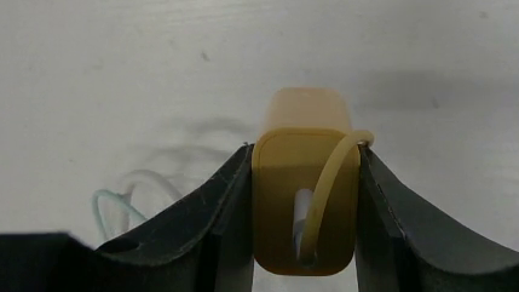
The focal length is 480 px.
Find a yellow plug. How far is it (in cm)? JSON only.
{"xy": [309, 135], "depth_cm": 11.7}
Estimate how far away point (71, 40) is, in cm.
24.4
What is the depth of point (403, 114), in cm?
21.1
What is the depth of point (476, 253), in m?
0.039
